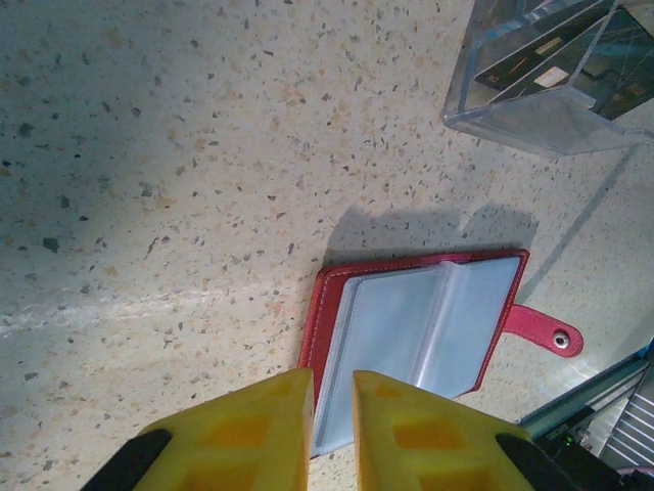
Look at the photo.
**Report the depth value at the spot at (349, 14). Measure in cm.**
12.5 centimetres

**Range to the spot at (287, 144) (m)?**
0.130 metres

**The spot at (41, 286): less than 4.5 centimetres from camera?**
No

